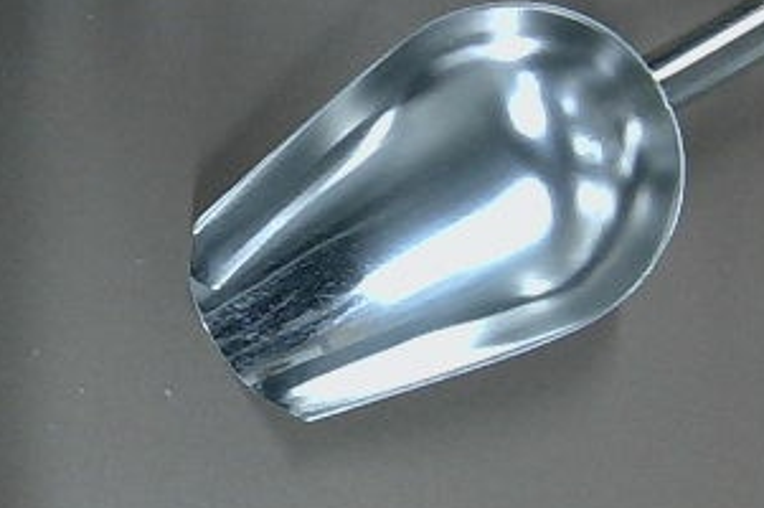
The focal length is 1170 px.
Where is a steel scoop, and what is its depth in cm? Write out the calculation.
Pixel: (442, 207)
Edges: (497, 5), (670, 237)
Apparent span = sqrt((670 - 497)^2 + (237 - 5)^2) = 289 px
Real span ≈ 8.4 cm
Distance from the camera = focal length * real span / apparent span = 1170 * 8.4 / 289 = 34.0 cm
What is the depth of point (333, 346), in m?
0.359
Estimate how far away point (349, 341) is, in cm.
35.8
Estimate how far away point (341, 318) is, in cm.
35.7
